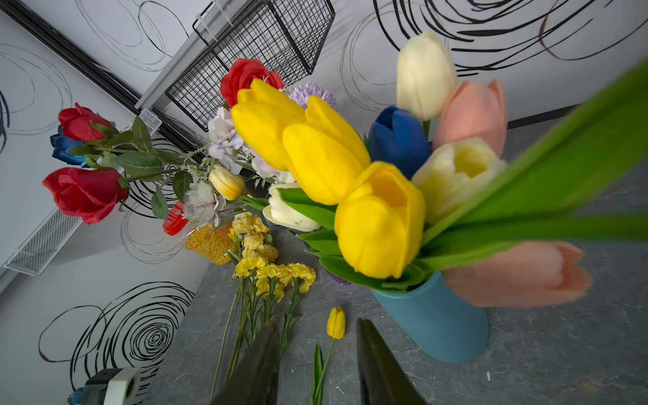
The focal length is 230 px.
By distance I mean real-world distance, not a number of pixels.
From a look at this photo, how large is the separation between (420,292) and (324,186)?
12.2cm

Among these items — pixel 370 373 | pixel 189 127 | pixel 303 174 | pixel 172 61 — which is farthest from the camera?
pixel 189 127

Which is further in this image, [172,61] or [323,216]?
[172,61]

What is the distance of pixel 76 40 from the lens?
23.47 inches

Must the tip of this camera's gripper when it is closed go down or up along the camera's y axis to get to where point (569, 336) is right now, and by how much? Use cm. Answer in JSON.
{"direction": "down", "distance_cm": 9.1}

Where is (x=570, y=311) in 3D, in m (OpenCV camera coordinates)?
(0.295, 0.119, 0.263)

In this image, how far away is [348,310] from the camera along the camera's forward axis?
41.5 centimetres

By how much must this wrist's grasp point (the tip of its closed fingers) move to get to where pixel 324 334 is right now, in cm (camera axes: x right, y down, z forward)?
(1.3, 17.7, 32.2)

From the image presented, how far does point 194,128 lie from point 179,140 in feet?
0.236

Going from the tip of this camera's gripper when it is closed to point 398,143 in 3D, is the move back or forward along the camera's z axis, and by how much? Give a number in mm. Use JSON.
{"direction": "forward", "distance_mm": 27}

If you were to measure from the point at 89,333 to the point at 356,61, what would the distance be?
908mm

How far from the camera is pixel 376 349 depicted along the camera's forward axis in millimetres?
74

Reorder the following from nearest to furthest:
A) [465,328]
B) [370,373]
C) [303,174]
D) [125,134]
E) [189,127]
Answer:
[370,373], [303,174], [465,328], [125,134], [189,127]

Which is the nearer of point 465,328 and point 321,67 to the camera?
point 465,328

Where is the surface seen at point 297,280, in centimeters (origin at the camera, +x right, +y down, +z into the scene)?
(-4.3, 15.7, 48.6)

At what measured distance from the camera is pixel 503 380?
0.867 ft

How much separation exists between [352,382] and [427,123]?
1.220 ft

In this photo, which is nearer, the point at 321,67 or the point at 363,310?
the point at 363,310

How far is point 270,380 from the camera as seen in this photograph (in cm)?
7.6

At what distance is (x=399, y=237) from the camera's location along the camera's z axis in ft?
0.245

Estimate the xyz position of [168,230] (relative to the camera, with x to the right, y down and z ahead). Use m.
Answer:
(-0.400, 0.073, 0.611)

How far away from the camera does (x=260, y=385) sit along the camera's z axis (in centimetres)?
6.6

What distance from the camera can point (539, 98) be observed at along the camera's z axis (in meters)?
0.404

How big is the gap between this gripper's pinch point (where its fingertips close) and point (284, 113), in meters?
0.092

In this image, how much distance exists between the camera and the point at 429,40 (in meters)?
0.122

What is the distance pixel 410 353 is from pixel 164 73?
74.9 cm

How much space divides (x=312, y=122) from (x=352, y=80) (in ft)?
1.517
